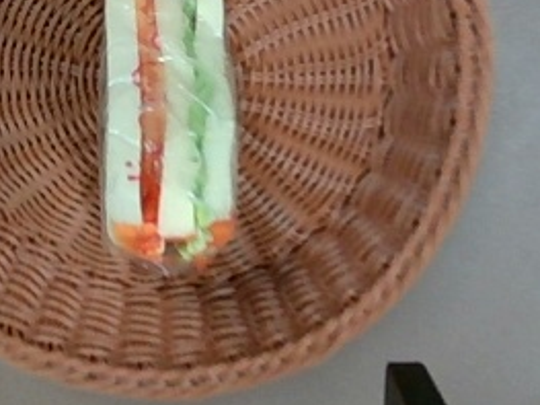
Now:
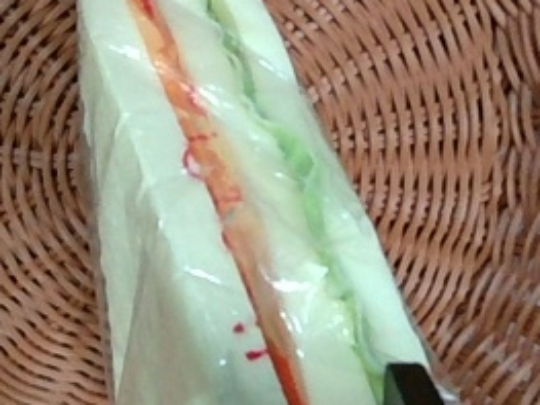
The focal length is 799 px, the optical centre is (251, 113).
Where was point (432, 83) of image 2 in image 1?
[339, 45]
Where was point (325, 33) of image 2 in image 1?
[270, 5]
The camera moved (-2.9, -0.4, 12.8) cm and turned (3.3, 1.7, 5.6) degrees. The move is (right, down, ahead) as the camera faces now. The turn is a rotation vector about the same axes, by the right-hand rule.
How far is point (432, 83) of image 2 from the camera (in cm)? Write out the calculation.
In image 1: (339, 45)
Lens distortion: small
Corrected for the turn = (339, 45) rotated by (-3.3, -1.7, -5.6) degrees = (310, 84)
Disparity in x = 310 - 432 = -122 px
Pixels from centre = 310 - 251 = 59 px
Depth = (focal length * move right - pixels from centre * move ahead) / disparity = (799 * (-2.9) - 59 * 12.8) / (-122) = (-2317.1 - 755.2) / (-122) = -3072.3 / (-122) = 25.2 cm
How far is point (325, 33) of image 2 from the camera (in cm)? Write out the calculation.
In image 1: (270, 5)
Lens distortion: small
Corrected for the turn = (270, 5) rotated by (-3.3, -1.7, -5.6) degrees = (238, 51)
Disparity in x = 238 - 325 = -87 px
Pixels from centre = 238 - 251 = -13 px
Depth = (focal length * move right - pixels from centre * move ahead) / disparity = (799 * (-2.9) - (-13) * 12.8) / (-87) = (-2317.1 - (-166.4)) / (-87) = -2150.7 / (-87) = 24.7 cm
